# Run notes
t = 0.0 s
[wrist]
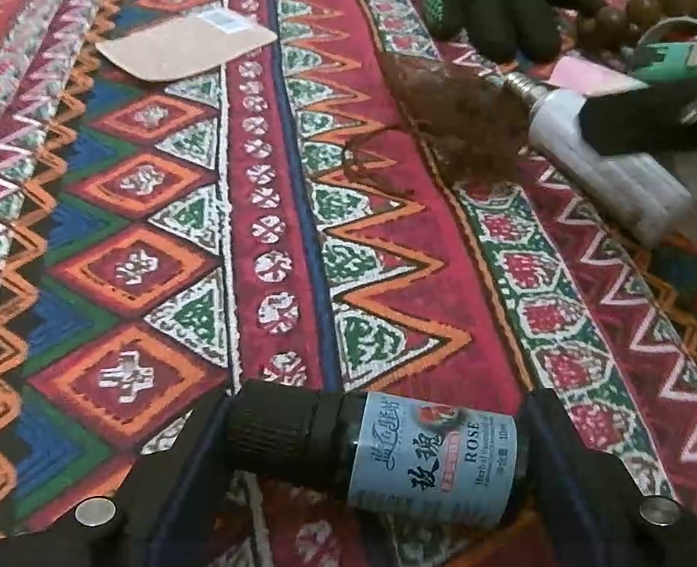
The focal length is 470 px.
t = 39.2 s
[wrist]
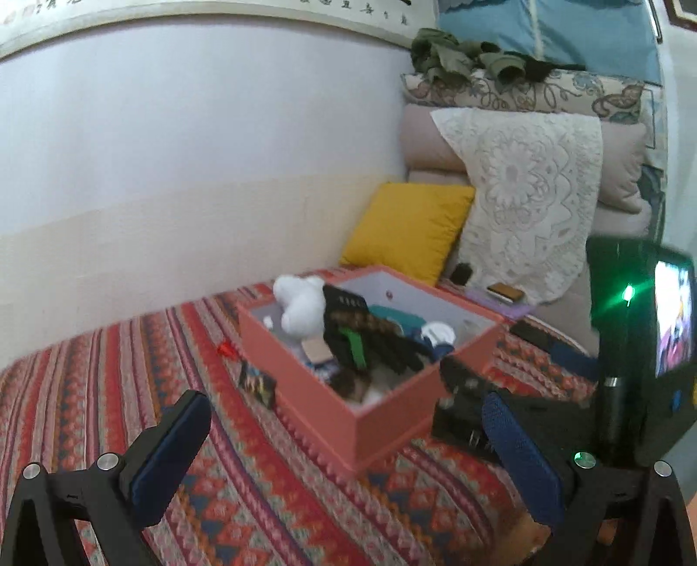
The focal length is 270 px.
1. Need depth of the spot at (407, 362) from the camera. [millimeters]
Roughly 403 mm.
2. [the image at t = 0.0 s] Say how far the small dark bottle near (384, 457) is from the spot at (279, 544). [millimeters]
My estimate is 37 mm.
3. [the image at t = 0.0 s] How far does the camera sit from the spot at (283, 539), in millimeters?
Its depth is about 99 mm.
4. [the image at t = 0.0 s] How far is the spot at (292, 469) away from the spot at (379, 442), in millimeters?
Looks like 19 mm.
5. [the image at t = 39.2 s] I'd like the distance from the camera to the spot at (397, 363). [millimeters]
About 403 mm.
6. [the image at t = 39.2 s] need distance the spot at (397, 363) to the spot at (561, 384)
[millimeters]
About 404 mm apart.
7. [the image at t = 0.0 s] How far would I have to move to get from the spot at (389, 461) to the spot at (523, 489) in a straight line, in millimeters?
Approximately 30 mm.
